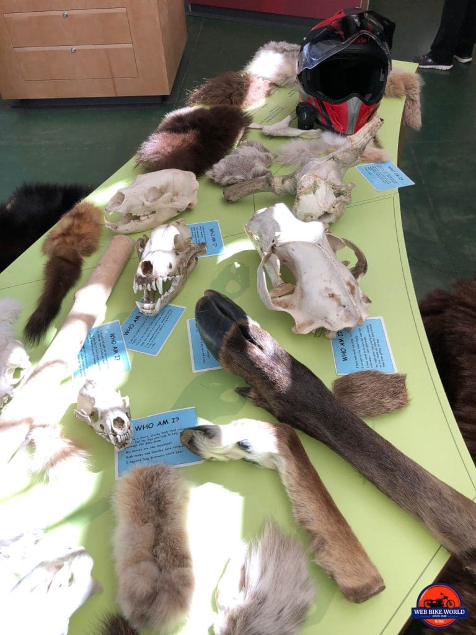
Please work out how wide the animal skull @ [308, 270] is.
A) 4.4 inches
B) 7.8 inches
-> B
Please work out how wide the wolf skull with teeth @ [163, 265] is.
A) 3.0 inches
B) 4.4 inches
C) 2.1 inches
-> B
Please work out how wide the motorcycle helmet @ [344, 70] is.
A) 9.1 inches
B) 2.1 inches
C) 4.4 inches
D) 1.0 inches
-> A
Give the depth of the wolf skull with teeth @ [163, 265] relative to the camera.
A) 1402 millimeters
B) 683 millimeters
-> A
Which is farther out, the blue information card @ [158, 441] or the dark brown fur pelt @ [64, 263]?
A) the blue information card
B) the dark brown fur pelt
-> B
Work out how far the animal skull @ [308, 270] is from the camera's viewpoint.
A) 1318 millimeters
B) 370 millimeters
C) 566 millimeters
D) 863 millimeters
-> A
